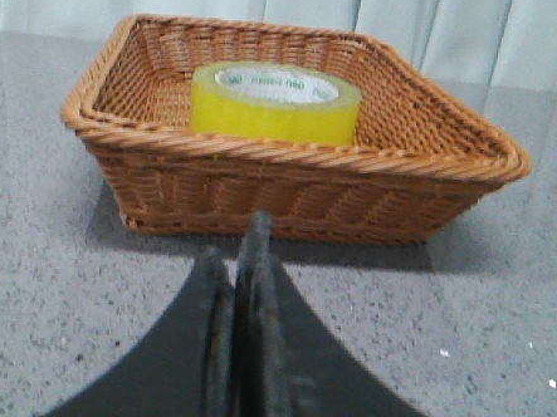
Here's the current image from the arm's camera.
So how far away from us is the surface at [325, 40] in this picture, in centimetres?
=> 59.5 centimetres
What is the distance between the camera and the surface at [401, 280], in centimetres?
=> 32.9 centimetres
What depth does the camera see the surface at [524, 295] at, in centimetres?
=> 33.4 centimetres
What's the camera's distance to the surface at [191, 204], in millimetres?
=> 314 millimetres
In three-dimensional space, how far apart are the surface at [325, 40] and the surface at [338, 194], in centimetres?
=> 32.2 centimetres
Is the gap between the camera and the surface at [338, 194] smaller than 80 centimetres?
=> yes
